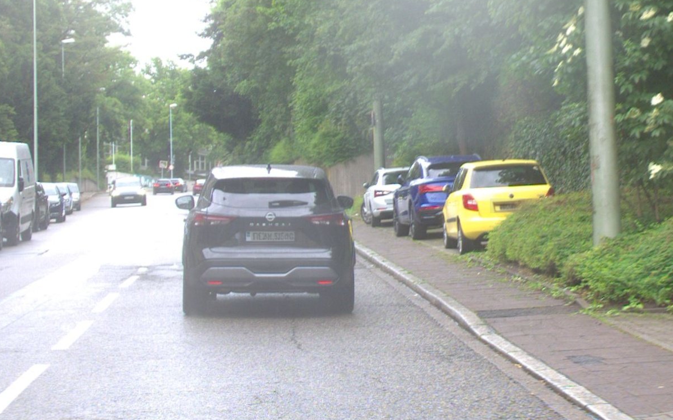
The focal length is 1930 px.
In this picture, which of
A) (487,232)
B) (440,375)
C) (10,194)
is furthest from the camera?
(10,194)

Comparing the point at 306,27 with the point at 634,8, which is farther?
the point at 306,27

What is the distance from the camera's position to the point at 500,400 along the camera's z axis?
13.2 m

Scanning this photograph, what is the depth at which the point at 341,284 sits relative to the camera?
64.0ft

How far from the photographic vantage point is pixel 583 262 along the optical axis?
21341mm

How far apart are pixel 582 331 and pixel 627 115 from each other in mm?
3929

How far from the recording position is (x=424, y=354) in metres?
16.6

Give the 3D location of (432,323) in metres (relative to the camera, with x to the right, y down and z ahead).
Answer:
(0.99, 1.17, 19.92)

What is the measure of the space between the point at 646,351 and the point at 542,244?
7750mm

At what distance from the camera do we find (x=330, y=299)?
20.0 meters

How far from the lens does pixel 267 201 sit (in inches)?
769

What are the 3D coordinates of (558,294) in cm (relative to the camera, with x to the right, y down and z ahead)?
(248, 94, 2153)

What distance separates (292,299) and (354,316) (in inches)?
25.7

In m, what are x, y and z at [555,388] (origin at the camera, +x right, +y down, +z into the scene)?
(1.57, 1.28, 13.85)

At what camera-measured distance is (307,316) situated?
21079 millimetres

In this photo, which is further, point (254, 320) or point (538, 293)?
point (538, 293)

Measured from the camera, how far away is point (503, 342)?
17.6 meters

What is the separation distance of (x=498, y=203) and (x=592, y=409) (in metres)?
18.1

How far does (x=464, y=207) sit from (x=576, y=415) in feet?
65.9

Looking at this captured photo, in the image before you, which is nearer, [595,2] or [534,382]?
[534,382]

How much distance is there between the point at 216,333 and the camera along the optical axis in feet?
62.1

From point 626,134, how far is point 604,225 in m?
3.52

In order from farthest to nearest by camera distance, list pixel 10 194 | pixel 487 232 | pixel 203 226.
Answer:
1. pixel 10 194
2. pixel 487 232
3. pixel 203 226
